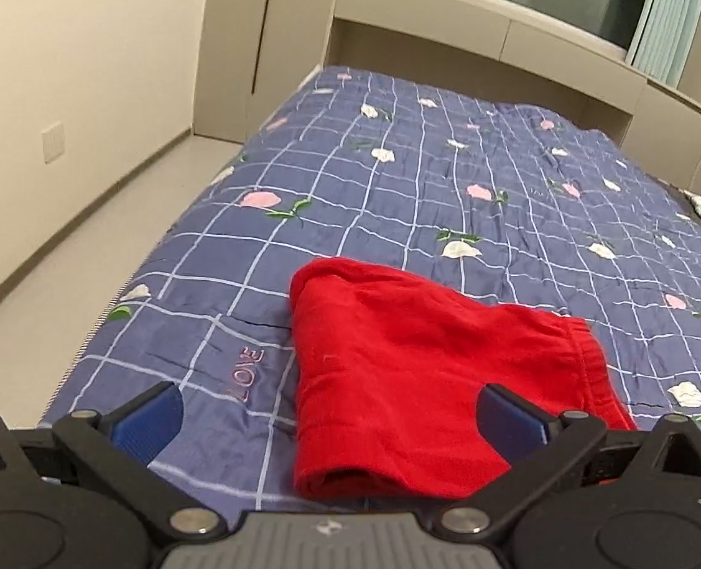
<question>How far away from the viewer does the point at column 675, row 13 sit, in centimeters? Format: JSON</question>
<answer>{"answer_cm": 164.3}</answer>
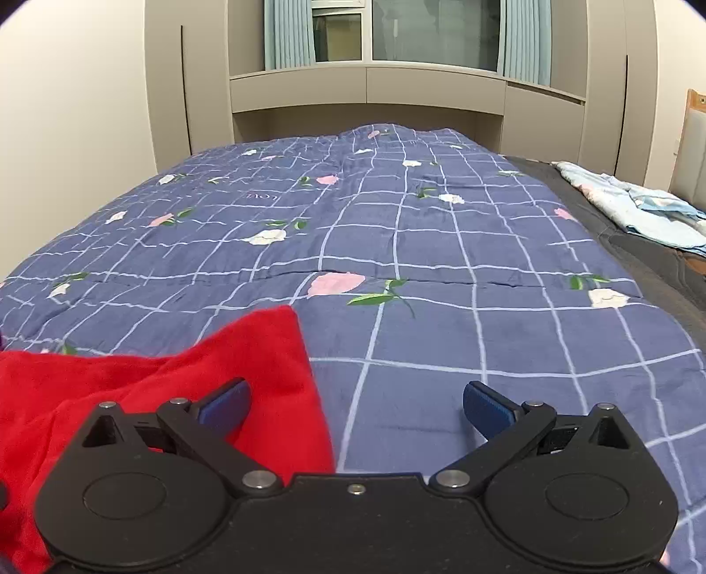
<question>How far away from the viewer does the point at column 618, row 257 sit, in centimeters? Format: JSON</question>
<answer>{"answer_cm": 39.8}</answer>
